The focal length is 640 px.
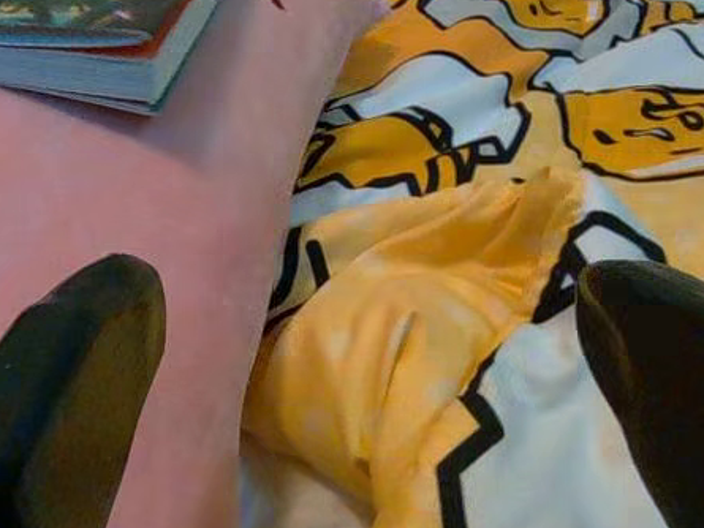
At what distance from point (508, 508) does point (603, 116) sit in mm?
292

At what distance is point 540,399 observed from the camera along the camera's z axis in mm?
190

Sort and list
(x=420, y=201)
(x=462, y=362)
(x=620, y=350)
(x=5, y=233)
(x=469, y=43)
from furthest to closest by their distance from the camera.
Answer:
1. (x=469, y=43)
2. (x=420, y=201)
3. (x=462, y=362)
4. (x=5, y=233)
5. (x=620, y=350)

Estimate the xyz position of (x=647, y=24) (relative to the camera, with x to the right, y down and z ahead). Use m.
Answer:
(0.234, -0.190, 0.511)

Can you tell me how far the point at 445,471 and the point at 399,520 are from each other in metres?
0.02

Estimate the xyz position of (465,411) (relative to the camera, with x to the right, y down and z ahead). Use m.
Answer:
(0.032, 0.042, 0.188)

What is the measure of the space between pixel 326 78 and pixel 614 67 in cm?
24.1

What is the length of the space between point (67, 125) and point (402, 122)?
0.21m

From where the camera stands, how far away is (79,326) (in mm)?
72

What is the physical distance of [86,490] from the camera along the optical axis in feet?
0.23

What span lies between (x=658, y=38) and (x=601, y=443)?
410 mm

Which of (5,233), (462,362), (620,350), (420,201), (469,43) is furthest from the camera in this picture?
(469,43)

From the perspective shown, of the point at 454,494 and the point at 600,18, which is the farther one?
the point at 600,18

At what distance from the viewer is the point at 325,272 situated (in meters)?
0.26

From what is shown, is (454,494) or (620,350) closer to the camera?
(620,350)

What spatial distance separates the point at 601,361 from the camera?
0.10 meters

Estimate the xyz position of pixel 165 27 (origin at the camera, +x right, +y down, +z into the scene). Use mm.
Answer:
(-54, -67, 179)

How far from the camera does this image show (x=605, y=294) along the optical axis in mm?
97

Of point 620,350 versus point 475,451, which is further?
point 475,451

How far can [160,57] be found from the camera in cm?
17.2

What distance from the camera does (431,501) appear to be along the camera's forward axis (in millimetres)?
174

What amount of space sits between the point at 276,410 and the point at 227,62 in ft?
0.41

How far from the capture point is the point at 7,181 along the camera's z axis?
0.16 meters
